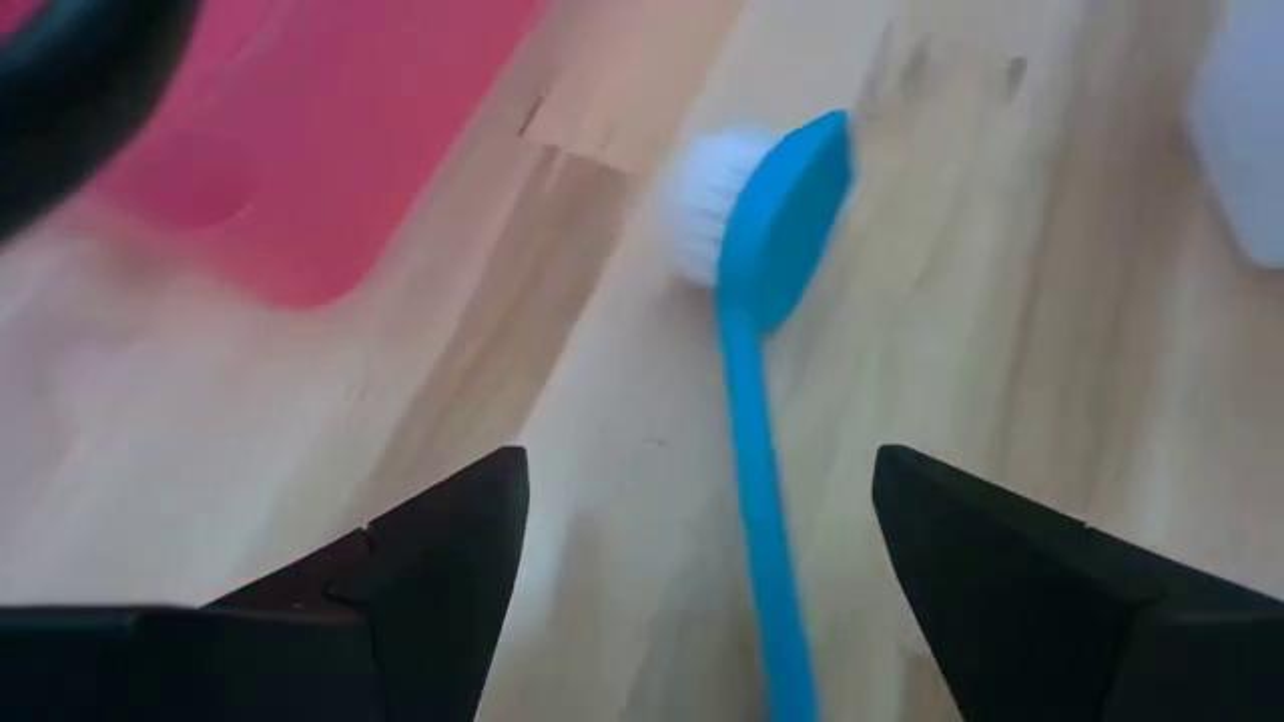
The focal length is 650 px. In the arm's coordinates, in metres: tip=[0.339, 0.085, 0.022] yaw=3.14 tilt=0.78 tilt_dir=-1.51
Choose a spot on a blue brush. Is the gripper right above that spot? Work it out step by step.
Blue brush: at (759, 189)
Spot straight below the gripper: (705, 515)
Error right in the image ≈ 0.013 m
Error up in the image ≈ 0.056 m
Image right, in the arm's axes = (cos(yaw), sin(yaw)) = (cos(3.14), sin(3.14)) = (-1.000, 0.002)
Image up, in the arm's axes = (-sin(yaw), cos(yaw)) = (-0.002, -1.000)
Move = error right · image right + error up · image up = 0.013 · (-1.000, 0.002) + 0.056 · (-0.002, -1.000) = (-0.013, -0.056) m
Target = tip + move = (0.339, 0.085) + (-0.013, -0.056) = (0.326, 0.029) m
Length of the move = √((-0.013)² + (-0.056)²) = 0.057 m
Lined up (within 0.02 m)? 0.057 ≥ 0.02, so no
